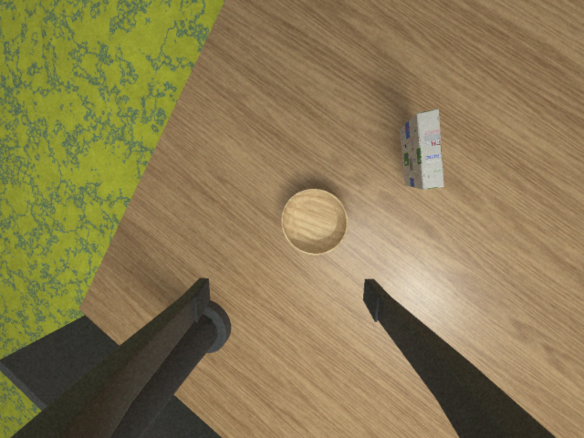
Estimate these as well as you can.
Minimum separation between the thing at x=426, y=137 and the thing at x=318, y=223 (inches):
3.0
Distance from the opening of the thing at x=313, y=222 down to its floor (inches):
0.9
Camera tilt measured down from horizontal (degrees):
73
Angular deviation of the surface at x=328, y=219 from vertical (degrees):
90
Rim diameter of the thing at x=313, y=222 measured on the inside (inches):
3.3
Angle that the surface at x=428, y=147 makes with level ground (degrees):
0
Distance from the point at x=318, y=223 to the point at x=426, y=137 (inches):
6.6
